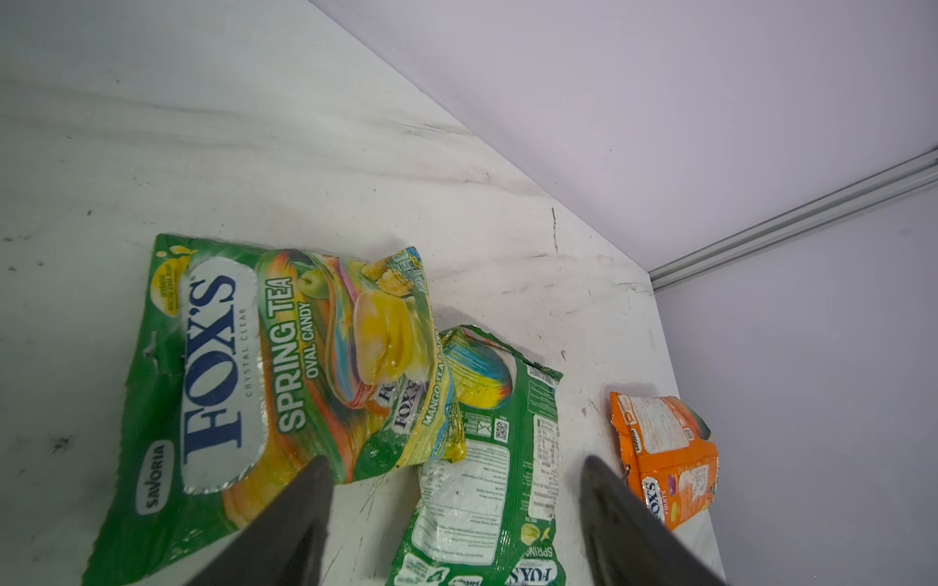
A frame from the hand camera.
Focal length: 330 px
Working leftmost-first in the camera view, which should be grasped before the other, the face-down green pkt near x=487, y=482 or the face-up green pkt near x=243, y=387? the face-up green pkt
Project the centers of the face-down green pkt near x=487, y=482 and the face-up green pkt near x=243, y=387 onto the image's horizontal axis. Which end of the resulting interval, left or right, comes from the face-up green pkt near x=243, y=387? left
Treating the picture as a map oriented with north at the top, which is further south: the face-down green pkt near x=487, y=482 or the face-up green pkt near x=243, y=387? the face-down green pkt
